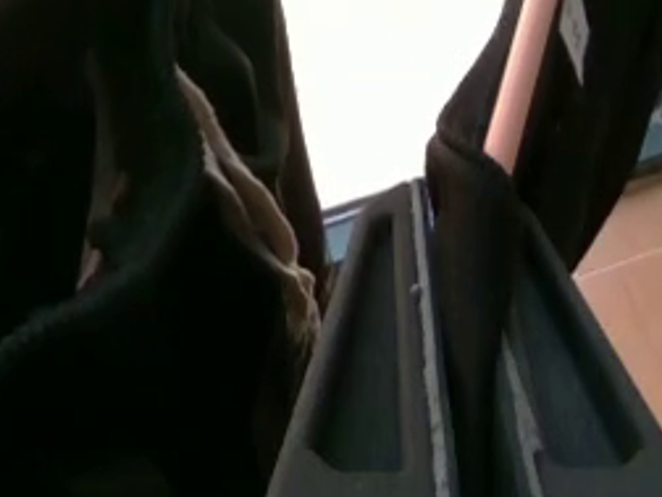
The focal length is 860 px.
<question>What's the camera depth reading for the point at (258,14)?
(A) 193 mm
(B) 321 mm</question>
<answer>B</answer>
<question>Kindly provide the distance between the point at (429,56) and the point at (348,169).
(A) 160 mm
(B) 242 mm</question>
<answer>B</answer>
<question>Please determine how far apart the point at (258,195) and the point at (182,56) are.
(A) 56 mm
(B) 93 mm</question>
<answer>A</answer>
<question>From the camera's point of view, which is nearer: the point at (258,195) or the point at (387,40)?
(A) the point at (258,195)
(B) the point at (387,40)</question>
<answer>A</answer>
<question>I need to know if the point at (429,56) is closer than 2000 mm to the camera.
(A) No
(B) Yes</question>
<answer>B</answer>
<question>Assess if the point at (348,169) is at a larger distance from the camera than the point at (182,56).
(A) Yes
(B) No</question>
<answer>A</answer>
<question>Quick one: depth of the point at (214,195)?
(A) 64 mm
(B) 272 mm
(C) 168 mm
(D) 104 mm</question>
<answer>B</answer>
